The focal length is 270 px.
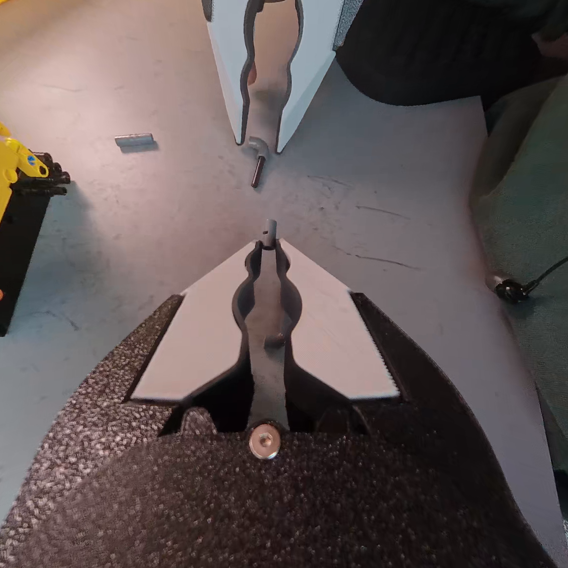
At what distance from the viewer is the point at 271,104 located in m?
0.203

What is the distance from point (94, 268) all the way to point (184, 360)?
0.124 metres

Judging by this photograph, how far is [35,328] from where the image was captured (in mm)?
142

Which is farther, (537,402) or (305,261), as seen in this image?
(537,402)

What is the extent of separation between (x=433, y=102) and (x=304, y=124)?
11.2cm

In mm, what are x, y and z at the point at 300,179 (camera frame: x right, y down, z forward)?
(11, -76, 188)

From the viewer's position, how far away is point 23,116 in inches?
6.95

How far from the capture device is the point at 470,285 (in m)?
0.179

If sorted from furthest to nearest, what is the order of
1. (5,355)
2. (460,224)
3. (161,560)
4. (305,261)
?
(460,224)
(5,355)
(305,261)
(161,560)

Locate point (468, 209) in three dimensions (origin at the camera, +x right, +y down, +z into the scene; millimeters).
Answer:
(131, -55, 195)

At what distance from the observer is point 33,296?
0.146 meters

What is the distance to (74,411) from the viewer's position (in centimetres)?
6.0

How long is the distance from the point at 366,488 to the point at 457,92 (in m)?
0.288

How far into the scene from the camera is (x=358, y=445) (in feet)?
0.177

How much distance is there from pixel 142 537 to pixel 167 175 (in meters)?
0.186

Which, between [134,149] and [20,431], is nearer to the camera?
[20,431]

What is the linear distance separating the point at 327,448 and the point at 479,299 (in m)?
0.170

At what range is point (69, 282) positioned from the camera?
0.151 meters

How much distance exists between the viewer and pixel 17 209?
0.140 meters

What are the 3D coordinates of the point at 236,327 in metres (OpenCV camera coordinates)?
(-0.015, 0.013, 0.083)

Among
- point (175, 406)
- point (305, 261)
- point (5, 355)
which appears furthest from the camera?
point (5, 355)

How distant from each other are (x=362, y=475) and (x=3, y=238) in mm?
190
